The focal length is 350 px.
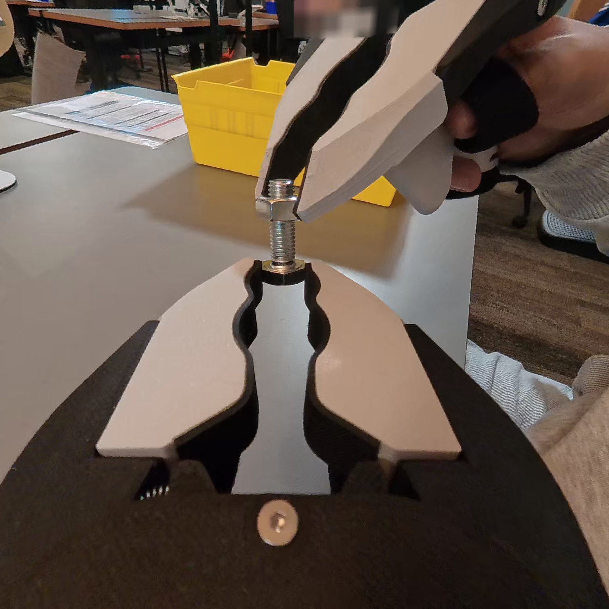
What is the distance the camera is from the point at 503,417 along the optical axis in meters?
0.073

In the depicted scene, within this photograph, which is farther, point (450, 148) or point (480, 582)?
point (450, 148)

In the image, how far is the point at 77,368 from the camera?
0.692 ft

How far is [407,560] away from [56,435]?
6.3 cm

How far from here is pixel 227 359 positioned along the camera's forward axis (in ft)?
0.271

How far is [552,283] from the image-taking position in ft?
5.190

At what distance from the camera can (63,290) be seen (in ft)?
0.848

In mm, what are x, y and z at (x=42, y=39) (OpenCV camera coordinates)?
(-1637, -1656, 1977)

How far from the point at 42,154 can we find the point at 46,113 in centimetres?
19.2

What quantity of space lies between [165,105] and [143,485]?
30.79 inches

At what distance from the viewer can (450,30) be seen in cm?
10.3

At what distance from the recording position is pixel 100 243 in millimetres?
308

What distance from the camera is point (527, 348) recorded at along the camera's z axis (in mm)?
1269

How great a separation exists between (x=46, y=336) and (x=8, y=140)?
43.0 centimetres

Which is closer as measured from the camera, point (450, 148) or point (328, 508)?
point (328, 508)

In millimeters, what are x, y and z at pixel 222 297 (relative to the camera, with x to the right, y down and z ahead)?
(-25, -2, 102)

